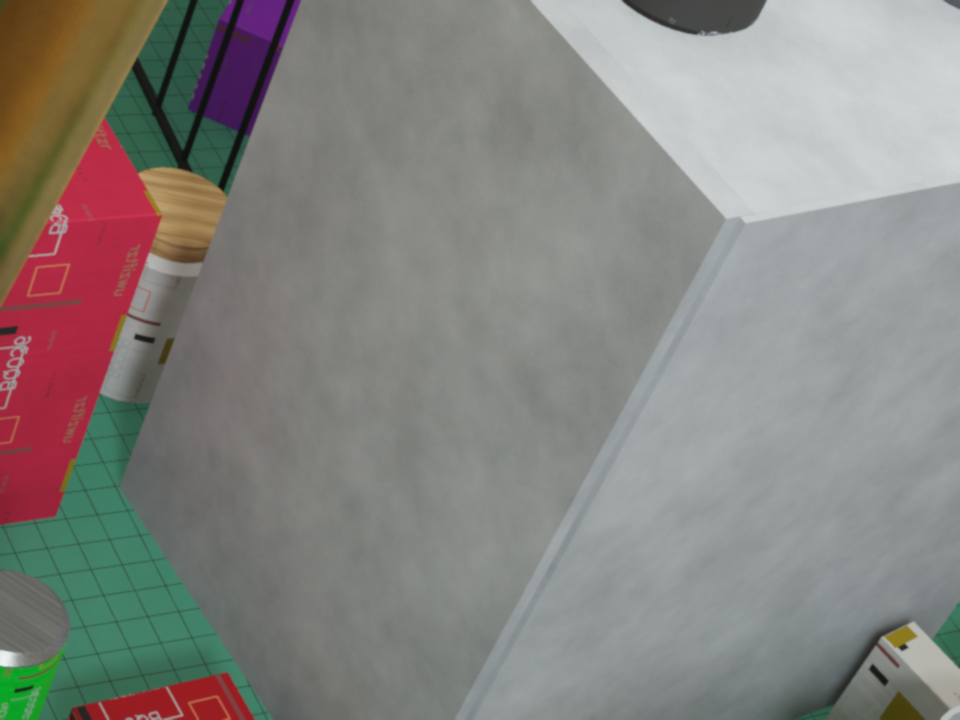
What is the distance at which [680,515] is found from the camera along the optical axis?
108.2cm

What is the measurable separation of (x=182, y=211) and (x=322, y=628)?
248 millimetres

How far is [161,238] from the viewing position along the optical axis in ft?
4.187

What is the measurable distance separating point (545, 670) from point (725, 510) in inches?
4.28

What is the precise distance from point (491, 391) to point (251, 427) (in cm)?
18.8

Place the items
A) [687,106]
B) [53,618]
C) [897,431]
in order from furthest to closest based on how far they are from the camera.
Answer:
[897,431], [53,618], [687,106]

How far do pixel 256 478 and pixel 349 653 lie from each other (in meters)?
0.100

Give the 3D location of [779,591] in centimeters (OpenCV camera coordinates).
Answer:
(14.6, 11.3, 121.1)

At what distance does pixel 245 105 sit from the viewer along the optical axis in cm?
155.4

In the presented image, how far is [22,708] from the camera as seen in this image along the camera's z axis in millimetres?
1049

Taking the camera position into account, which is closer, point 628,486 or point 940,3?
point 628,486

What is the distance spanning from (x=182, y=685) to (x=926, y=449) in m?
0.371

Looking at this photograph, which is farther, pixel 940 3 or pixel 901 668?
pixel 901 668

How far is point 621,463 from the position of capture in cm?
101.3

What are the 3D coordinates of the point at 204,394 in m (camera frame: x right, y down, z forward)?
(-0.136, 0.017, 1.226)

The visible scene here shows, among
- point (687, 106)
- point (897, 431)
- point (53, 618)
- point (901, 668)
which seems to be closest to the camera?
point (687, 106)

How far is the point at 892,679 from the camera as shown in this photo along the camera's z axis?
1.320m

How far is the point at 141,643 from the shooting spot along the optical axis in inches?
48.55

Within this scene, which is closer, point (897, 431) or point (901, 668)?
point (897, 431)

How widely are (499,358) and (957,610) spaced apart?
0.532 m

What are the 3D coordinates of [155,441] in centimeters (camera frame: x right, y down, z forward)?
(-16.5, 4.2, 126.9)

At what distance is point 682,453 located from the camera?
103.9 centimetres

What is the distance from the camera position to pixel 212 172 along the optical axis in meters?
1.528
